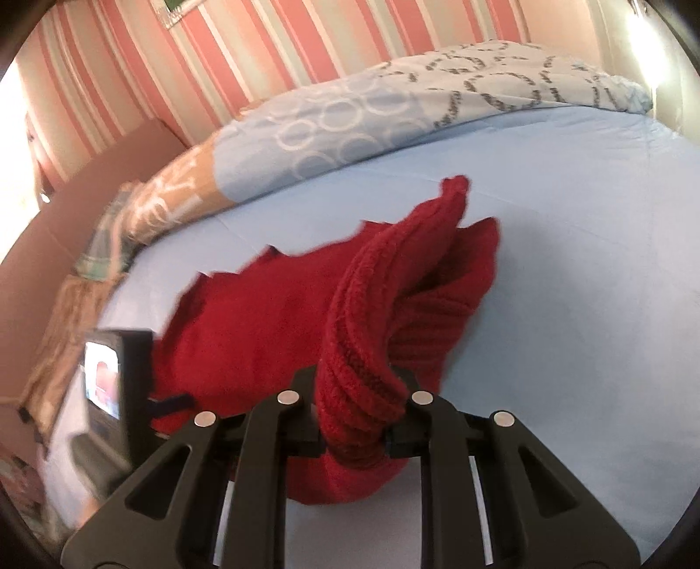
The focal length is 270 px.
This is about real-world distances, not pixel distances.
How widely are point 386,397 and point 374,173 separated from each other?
43.7cm

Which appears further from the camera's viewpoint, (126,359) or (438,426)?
(126,359)

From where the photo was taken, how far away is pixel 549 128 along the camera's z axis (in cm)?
35.5

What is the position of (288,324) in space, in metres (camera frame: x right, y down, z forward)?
(-0.056, 0.041, 0.240)

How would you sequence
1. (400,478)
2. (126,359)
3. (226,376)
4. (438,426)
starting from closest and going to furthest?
(438,426) < (126,359) < (400,478) < (226,376)

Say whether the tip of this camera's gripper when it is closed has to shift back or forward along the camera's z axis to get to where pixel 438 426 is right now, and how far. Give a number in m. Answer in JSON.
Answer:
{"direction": "back", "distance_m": 0.066}

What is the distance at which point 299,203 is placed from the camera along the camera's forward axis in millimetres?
478

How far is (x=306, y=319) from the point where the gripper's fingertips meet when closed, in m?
0.114

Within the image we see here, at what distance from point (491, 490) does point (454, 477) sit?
0.060 feet

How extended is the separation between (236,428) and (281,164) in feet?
1.804

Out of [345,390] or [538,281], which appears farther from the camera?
[538,281]

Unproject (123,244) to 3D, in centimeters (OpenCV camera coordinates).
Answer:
(-88.7, -13.9, 77.4)

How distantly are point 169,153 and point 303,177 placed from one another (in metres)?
1.377

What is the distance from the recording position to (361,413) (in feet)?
0.233

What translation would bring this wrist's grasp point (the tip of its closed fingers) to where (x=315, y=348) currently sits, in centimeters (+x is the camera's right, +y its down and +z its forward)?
(-3.0, 1.9, 8.6)

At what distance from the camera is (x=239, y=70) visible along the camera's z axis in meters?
1.059

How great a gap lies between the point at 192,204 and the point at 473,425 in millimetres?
751

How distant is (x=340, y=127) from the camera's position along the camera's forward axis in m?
0.472

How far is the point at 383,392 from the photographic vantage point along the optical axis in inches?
2.93

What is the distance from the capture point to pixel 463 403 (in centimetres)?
16.7

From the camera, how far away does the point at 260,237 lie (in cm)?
44.8

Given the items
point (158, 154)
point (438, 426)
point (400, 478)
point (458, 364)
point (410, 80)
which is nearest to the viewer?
point (438, 426)

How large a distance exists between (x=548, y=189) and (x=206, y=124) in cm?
176.0

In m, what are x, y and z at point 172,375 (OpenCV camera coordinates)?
(-0.213, 0.114, 0.257)

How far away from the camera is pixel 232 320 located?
276 millimetres

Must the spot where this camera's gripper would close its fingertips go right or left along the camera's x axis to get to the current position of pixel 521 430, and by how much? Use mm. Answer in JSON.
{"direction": "right", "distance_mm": 47}

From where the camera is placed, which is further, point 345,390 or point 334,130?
point 334,130
